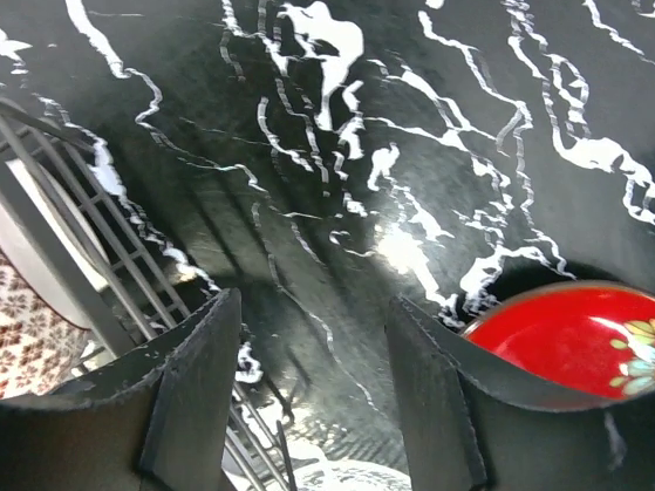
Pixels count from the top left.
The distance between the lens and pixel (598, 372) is 9.7 inches.
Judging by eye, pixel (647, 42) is 8.5 inches from the camera.
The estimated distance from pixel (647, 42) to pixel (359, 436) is 9.7 inches.
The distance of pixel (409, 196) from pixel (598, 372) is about 5.5 inches.
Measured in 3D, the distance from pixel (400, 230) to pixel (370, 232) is 0.6 inches.
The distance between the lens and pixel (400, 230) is 9.2 inches.
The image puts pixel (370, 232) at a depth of 9.2 inches.
